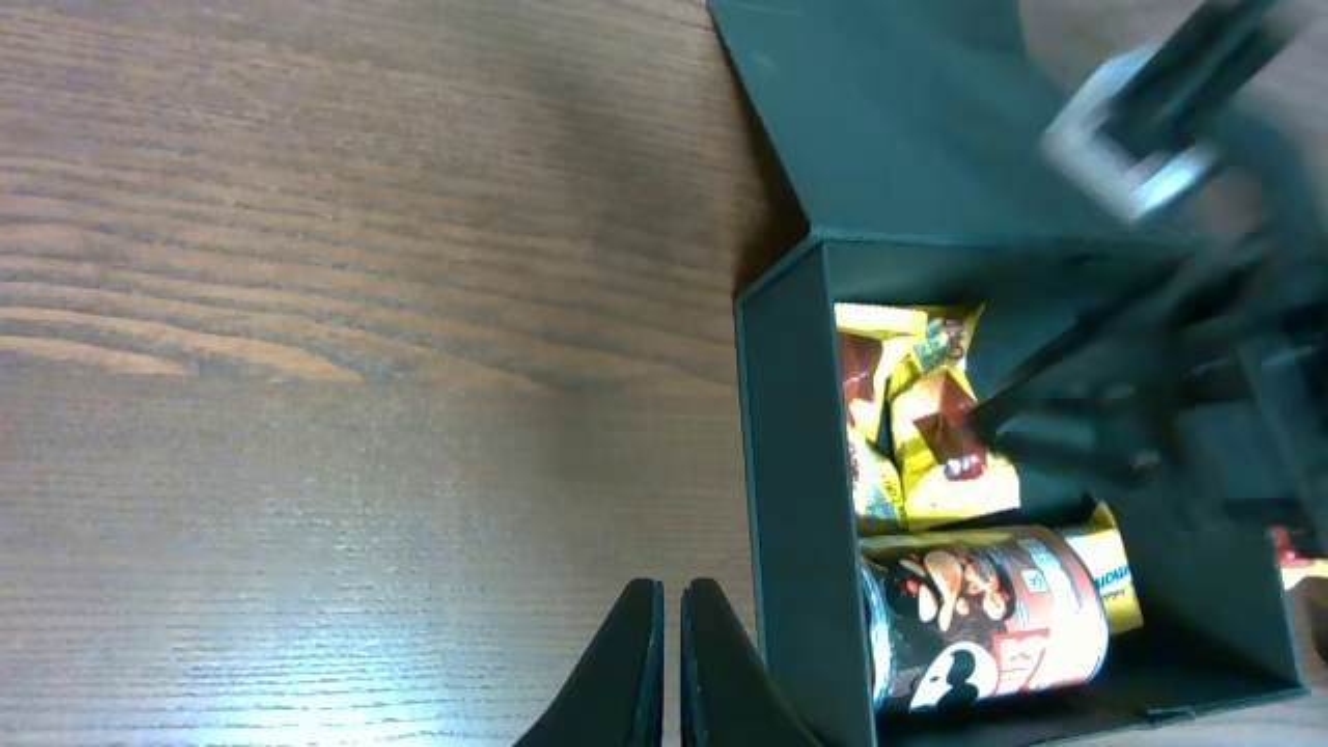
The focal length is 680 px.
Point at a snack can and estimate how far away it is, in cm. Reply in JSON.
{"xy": [984, 604], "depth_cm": 24.0}
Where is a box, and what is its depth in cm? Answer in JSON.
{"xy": [905, 102], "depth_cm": 31.8}
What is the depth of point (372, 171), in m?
0.283
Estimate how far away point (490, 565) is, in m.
0.266
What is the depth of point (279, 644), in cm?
24.2
